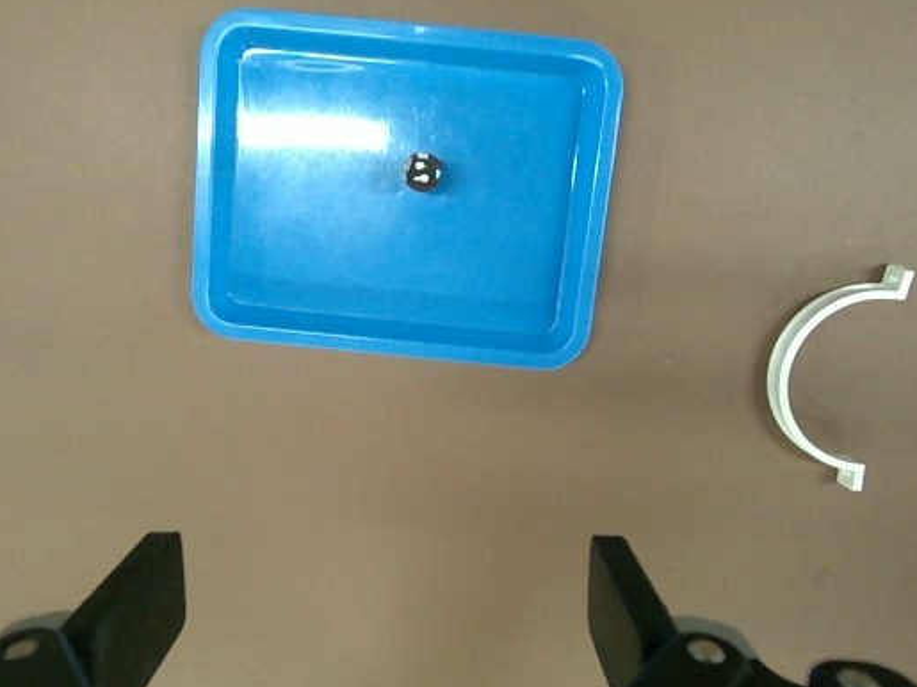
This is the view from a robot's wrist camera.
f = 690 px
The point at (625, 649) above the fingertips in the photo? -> No.
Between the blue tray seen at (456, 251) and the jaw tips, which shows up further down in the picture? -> The jaw tips are further down in the picture.
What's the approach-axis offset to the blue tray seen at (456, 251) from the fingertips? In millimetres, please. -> Close to 436 mm.
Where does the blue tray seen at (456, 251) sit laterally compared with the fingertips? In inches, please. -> I'd say 1.3 in to the right.
